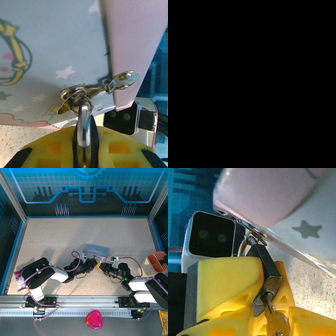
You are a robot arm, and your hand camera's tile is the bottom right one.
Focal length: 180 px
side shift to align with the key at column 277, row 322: Right 3 millimeters
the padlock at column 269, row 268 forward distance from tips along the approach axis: 7 millimeters
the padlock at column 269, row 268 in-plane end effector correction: Left 1 millimeter, then up 25 millimeters
